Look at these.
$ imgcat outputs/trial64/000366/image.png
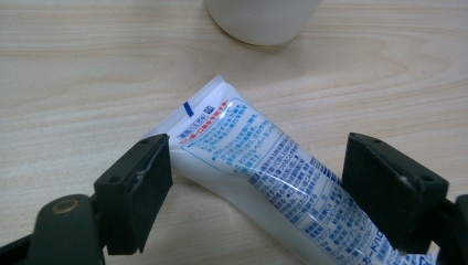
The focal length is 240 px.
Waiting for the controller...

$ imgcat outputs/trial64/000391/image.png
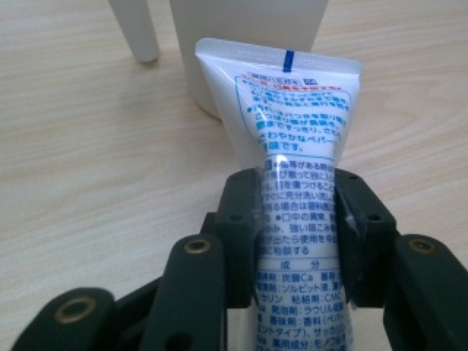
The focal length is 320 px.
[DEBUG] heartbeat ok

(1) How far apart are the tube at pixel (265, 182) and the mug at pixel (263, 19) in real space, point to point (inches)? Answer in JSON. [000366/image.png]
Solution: {"value_in": 3.5}
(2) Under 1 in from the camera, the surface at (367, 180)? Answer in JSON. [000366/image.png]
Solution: {"value": false}
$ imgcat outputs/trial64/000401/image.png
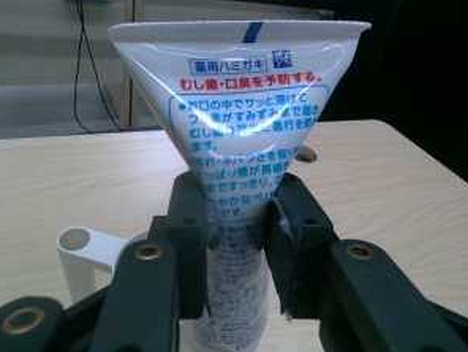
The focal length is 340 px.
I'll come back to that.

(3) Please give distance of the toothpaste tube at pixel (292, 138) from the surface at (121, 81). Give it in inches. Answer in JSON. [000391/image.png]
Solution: {"value_in": 6.1}
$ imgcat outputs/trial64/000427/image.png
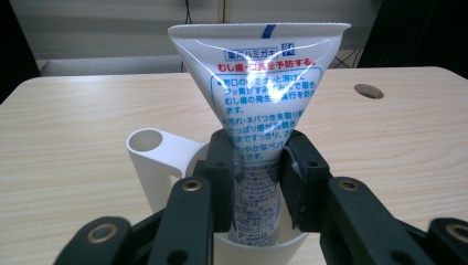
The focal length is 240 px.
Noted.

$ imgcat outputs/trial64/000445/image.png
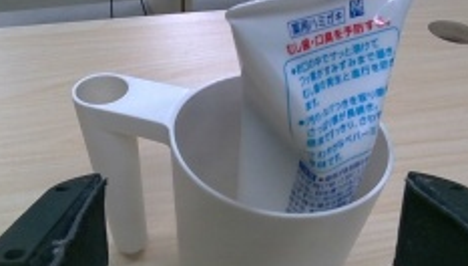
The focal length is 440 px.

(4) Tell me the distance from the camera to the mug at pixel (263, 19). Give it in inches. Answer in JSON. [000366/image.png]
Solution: {"value_in": 5.1}
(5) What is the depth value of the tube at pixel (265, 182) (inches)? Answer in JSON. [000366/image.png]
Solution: {"value_in": 3.8}
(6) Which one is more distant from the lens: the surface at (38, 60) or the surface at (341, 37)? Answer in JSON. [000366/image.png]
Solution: {"value": "surface at (341, 37)"}
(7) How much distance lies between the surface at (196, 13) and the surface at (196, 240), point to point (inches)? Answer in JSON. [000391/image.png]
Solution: {"value_in": 3.5}
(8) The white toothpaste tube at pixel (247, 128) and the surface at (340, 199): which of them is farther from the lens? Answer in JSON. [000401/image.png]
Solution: {"value": "surface at (340, 199)"}
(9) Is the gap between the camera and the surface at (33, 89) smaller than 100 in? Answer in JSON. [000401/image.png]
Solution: {"value": true}
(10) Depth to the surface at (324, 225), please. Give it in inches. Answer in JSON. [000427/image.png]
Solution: {"value_in": 3.0}
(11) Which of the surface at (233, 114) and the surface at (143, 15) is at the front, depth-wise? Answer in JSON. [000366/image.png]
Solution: {"value": "surface at (233, 114)"}
